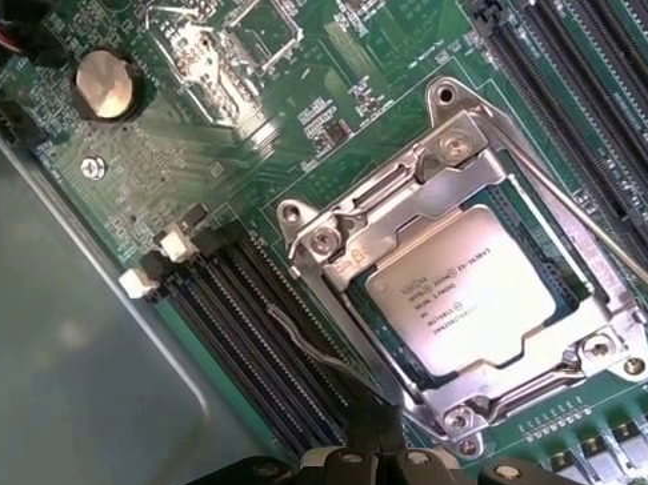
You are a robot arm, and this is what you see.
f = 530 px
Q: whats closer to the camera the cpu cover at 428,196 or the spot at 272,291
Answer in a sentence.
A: Comparing the cpu cover at 428,196 with the spot at 272,291, the nearer to the camera is the cpu cover at 428,196.
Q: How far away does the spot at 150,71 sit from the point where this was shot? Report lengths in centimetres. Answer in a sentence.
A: In camera coordinates, the spot at 150,71 has a depth of 16.3 cm.
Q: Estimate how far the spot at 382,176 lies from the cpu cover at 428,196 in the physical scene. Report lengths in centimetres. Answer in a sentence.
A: The cpu cover at 428,196 and the spot at 382,176 sit about 1.4 cm from each other.
